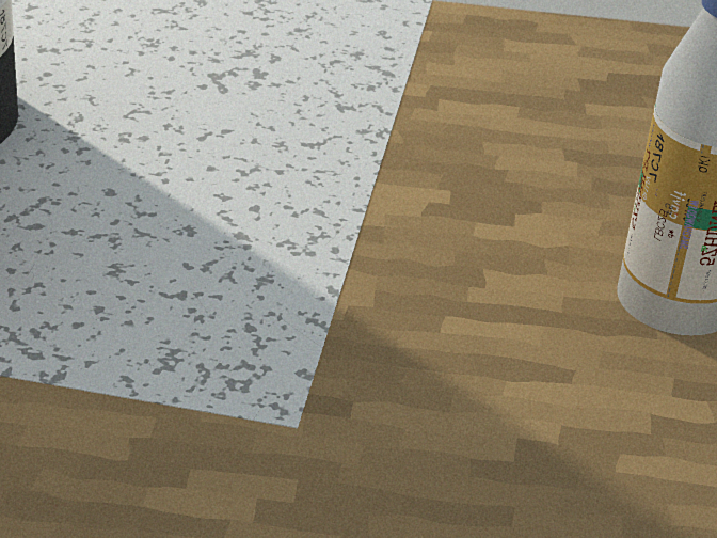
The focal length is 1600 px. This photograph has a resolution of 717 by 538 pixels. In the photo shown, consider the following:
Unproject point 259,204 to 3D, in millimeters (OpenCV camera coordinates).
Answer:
(-40, -26, 652)

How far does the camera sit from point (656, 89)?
2.473 ft

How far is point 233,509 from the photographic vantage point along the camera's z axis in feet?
1.68

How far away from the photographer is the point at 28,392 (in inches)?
21.63

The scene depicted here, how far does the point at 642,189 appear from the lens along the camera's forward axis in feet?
1.93

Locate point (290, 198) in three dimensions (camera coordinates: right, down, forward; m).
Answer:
(-0.028, -0.029, 0.657)

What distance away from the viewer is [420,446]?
0.54 meters

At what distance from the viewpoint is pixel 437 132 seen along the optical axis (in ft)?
2.32

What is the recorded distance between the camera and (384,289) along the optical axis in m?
0.61

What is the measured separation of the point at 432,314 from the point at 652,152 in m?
0.10

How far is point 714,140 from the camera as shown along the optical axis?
55.3cm

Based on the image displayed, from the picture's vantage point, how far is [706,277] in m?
0.59

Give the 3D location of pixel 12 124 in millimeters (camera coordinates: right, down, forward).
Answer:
(-149, -62, 682)
